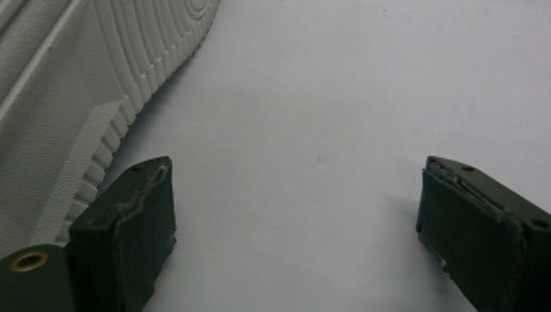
Operator: Estimate how far from the lens the spot at pixel 77,121 is. Report lengths in cm. Return JSON.
Robot: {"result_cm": 8.3}
Operator: Find the real distance, not the image one, between the spot at pixel 77,121 and the spot at pixel 343,264. Report lengths in cm. Return JSON.
Robot: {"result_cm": 8.0}
Operator: Distance between the spot at pixel 163,4 and the spot at pixel 86,108 please
Report lengths in cm. Return JSON.
Robot: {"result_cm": 4.5}
Operator: Could you work out the distance between the spot at pixel 403,239 and the spot at pixel 335,93? Report lengths in cm. Return JSON.
Robot: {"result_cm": 6.0}
Operator: In terms of depth, which comes first from the camera: the spot at pixel 54,199 or the spot at pixel 335,93? Return JSON.
Robot: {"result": "spot at pixel 54,199"}
Operator: Taking the spot at pixel 86,108 as the reference, how far behind it is the spot at pixel 163,4 in depth? Report lengths in cm. Return JSON.
Robot: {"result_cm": 2.4}
